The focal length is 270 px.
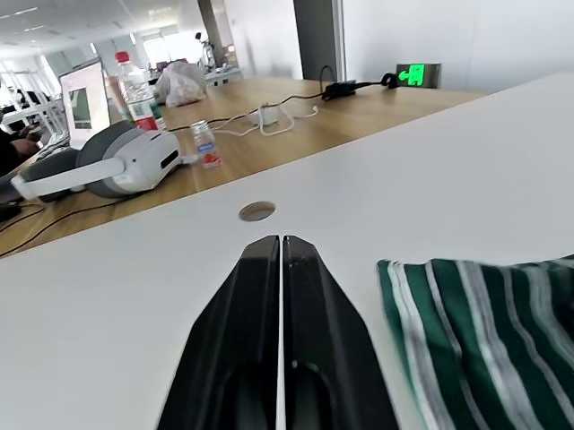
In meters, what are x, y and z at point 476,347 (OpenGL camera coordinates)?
(0.110, -0.068, -0.159)

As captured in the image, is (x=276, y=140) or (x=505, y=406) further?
(x=276, y=140)

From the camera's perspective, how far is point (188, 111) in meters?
1.09

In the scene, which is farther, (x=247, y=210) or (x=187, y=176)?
(x=187, y=176)

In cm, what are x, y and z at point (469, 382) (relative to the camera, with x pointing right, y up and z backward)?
(9.8, -8.2, -14.8)

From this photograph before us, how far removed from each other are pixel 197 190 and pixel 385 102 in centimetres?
52.9

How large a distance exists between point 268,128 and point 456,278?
0.59 meters

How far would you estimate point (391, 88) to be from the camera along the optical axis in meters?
0.79

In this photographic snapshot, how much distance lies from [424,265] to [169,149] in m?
0.47

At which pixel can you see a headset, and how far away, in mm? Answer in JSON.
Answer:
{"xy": [117, 161], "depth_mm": 427}

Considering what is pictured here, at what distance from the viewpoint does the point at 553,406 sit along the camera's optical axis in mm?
130

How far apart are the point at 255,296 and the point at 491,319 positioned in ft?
0.57

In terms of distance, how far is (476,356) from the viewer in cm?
15.5

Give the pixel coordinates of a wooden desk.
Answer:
[269,94]

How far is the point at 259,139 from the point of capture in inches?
24.82

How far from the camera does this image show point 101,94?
2.226ft

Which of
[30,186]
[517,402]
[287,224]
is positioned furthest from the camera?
[30,186]

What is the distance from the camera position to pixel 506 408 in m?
0.14

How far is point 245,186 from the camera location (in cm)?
42.8
